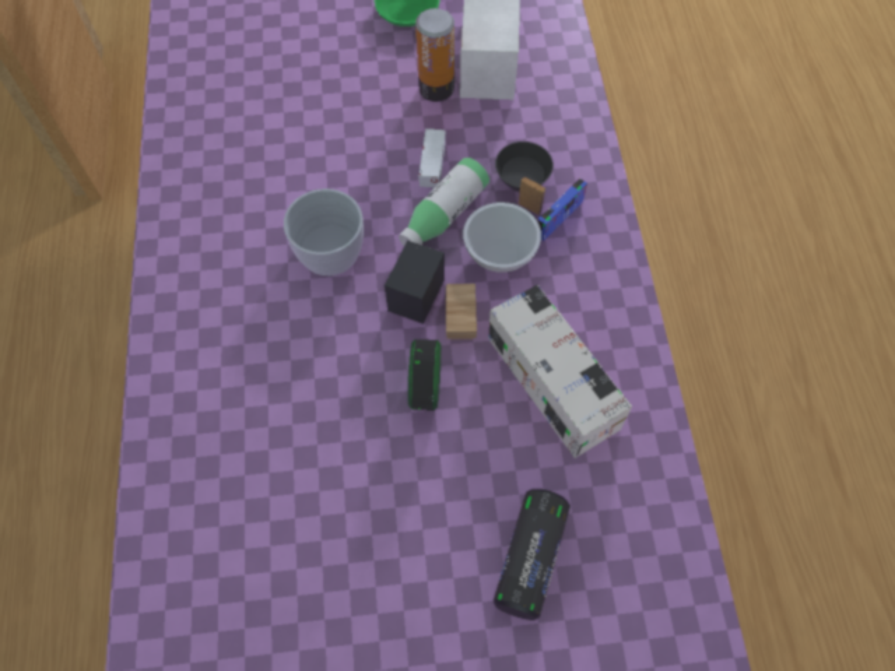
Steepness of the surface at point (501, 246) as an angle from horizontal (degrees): 1
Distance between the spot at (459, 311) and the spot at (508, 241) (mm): 135
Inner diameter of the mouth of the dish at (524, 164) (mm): 78
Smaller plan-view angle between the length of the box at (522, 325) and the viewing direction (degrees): 32
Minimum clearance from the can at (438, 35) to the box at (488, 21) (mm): 10
